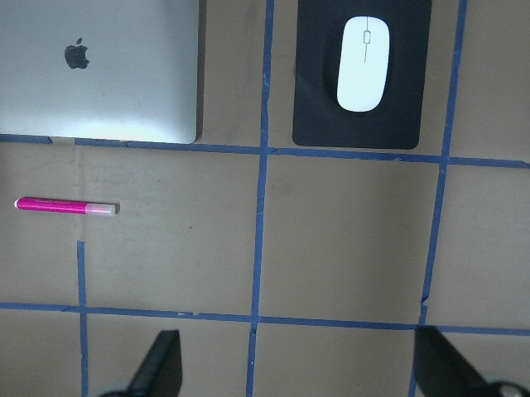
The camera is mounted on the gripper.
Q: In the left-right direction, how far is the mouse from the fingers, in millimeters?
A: To be in line with the mouse, the fingertips should slide 104 mm to the right.
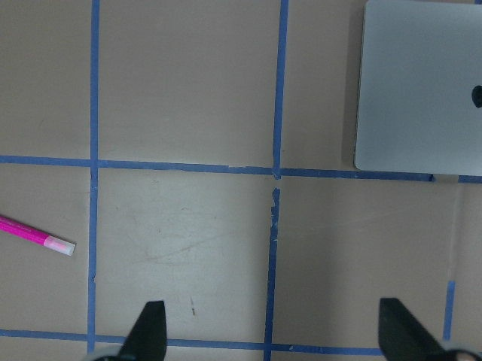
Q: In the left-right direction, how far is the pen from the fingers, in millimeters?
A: To be in line with the pen, the fingertips should slide 313 mm to the left.
